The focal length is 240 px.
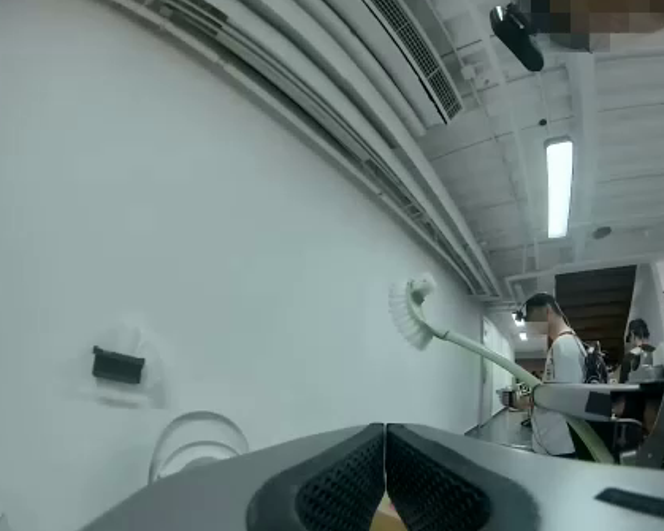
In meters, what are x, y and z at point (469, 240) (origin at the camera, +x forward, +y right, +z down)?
(2.497, 1.580, -0.339)

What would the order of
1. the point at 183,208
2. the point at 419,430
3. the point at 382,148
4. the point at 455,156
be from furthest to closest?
1. the point at 455,156
2. the point at 382,148
3. the point at 183,208
4. the point at 419,430

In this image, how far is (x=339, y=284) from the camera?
1.629 m

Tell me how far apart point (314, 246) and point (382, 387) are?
3.952 ft

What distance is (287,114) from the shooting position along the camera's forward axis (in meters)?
1.470

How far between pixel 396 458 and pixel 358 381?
165.2cm

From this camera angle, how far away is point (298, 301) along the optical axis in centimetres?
137.5

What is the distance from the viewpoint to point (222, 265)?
1127 mm

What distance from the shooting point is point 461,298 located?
3.465 meters

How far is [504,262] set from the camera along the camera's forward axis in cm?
329.4

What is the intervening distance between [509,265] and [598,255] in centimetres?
148.3

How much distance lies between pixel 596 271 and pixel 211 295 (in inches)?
193.44

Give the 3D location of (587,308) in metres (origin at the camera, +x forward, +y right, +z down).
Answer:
(2.553, 4.189, 0.562)

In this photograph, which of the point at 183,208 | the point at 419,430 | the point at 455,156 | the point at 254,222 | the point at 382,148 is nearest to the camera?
the point at 419,430

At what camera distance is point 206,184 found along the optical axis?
1.143m

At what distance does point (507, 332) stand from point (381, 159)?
4.790 metres

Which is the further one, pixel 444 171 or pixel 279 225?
pixel 444 171

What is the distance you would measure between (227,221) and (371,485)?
4.177 feet

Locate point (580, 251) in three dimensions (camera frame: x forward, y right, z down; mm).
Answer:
(2403, 3611, -370)

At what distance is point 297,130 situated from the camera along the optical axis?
162.3 centimetres

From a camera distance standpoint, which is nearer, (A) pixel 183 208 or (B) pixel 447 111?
(A) pixel 183 208

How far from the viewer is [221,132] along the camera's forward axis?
48.57 inches

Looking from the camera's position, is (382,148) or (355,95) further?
(382,148)
